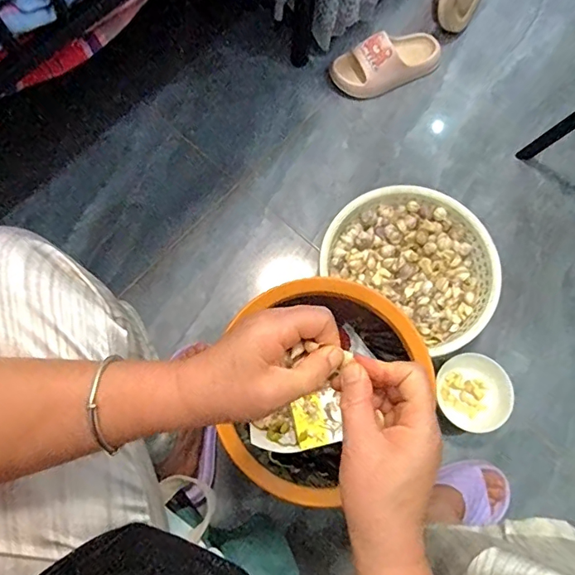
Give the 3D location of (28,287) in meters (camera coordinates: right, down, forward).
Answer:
(-0.211, 0.000, 0.387)

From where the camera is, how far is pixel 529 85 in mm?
1001

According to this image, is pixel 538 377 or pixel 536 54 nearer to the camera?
pixel 538 377

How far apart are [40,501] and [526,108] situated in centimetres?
106.7

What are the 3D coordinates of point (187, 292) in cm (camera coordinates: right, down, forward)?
(-18.7, 1.0, 89.0)

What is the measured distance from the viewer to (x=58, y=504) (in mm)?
389

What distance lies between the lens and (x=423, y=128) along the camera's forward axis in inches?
38.35

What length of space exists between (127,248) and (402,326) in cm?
55.7

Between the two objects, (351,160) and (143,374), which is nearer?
(143,374)

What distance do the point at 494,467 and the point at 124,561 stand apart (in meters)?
0.59

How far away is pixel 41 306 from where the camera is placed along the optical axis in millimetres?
389

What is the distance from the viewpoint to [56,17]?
52.7cm

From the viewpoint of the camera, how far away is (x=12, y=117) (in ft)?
2.66

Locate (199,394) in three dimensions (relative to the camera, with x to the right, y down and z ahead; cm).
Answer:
(-6.0, 7.3, 32.4)

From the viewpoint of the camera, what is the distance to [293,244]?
90.2cm

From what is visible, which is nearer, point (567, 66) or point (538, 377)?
point (538, 377)

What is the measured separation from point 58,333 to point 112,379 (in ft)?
0.30

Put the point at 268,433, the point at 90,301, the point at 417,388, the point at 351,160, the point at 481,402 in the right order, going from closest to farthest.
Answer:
the point at 417,388, the point at 90,301, the point at 268,433, the point at 481,402, the point at 351,160

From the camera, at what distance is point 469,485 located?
739mm

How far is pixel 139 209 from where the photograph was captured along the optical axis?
0.93 metres

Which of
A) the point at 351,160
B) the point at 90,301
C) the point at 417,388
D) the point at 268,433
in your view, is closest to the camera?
the point at 417,388

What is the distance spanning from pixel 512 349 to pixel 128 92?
2.928ft

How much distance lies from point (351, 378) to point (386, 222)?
54.2 centimetres
